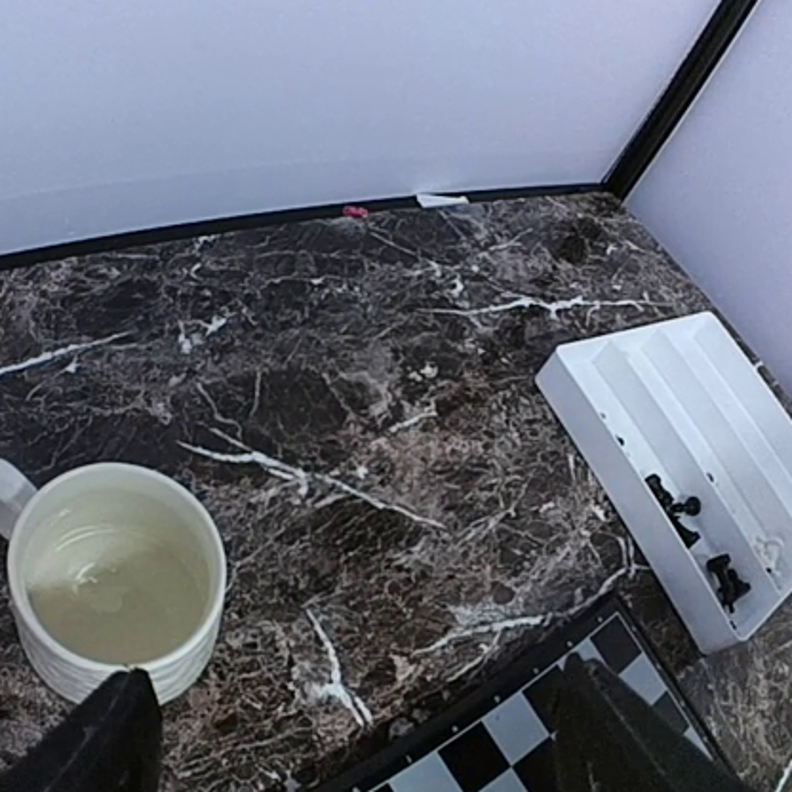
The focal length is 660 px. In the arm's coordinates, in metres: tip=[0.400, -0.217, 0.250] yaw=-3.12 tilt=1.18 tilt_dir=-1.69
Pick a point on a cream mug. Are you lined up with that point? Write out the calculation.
Cream mug: at (117, 553)
Going straight down, the gripper lands at: (197, 789)
Gap right in the picture ≈ -0.052 m
Gap up in the picture ≈ 0.105 m
Picture right, in the arm's axes = (cos(yaw), sin(yaw)) = (cos(-3.12), sin(-3.12)) = (-1.000, -0.022)
Picture up, in the arm's axes = (-sin(yaw), cos(yaw)) = (0.022, -1.000)
Move = gap right × picture right + gap up × picture up = -0.052 × (-1.000, -0.022) + 0.105 × (0.022, -1.000) = (0.054, -0.104) m
Goal = tip + move = (0.400, -0.217) + (0.054, -0.104) = (0.454, -0.321) m
Distance to move = √(0.054² + (-0.104)²) = 0.117 m
Lined up (within 0.02 m)? 0.117 ≥ 0.02, so no
